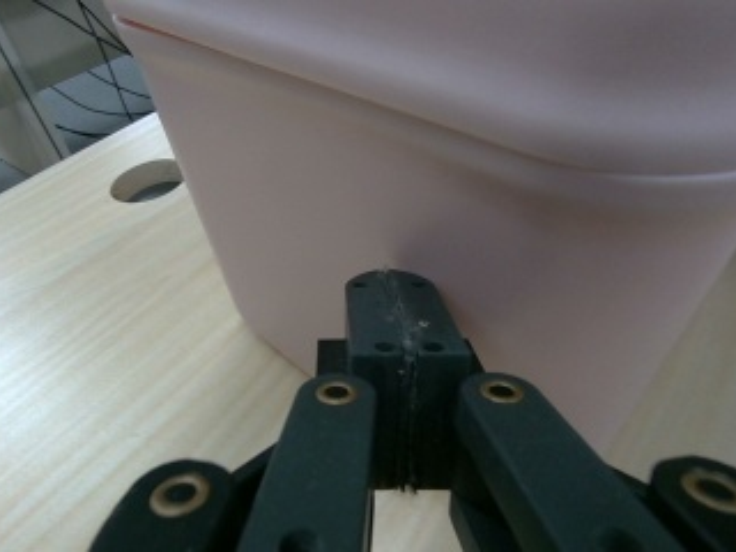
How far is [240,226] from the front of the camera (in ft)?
0.55

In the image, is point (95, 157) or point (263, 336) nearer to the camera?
point (263, 336)

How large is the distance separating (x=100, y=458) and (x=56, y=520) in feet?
0.07

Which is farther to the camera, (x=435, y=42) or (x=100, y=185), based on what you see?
(x=100, y=185)

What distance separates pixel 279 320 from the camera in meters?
0.19

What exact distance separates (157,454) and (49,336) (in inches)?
3.55

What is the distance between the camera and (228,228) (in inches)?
6.85

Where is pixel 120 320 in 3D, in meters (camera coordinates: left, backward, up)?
(0.113, -0.224, -0.021)

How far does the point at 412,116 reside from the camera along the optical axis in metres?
0.08

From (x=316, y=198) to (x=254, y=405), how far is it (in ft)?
0.34

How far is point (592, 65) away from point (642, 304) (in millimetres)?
39

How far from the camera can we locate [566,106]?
6.4 cm

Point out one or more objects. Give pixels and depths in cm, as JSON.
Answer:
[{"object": "pink wall", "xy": [320, 217], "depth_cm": 11.8}]

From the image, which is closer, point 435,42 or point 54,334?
point 435,42

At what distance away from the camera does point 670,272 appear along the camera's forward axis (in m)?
0.08

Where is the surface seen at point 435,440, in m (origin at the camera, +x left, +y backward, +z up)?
(-0.011, -0.081, -0.027)

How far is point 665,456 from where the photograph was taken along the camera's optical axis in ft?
0.54

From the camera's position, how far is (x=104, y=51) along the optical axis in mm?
1295
